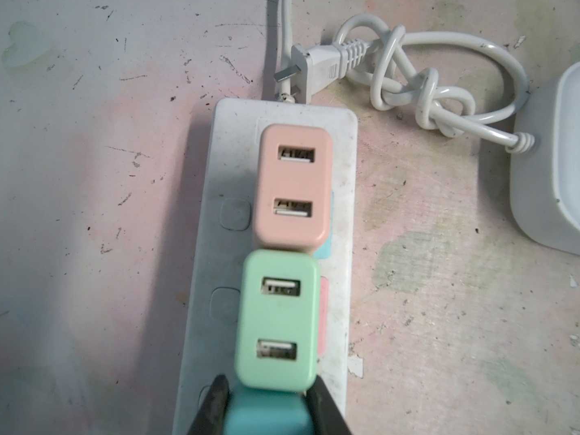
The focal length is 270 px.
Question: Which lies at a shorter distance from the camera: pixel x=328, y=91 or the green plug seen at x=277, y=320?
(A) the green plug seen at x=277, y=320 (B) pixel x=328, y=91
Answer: A

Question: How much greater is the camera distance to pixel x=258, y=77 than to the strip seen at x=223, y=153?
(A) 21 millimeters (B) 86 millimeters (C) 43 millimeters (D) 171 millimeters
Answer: C

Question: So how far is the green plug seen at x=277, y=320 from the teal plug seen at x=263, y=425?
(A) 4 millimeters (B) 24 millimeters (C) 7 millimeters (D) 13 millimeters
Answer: B

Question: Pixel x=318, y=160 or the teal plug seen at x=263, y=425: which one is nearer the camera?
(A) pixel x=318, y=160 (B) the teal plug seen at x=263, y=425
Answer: B

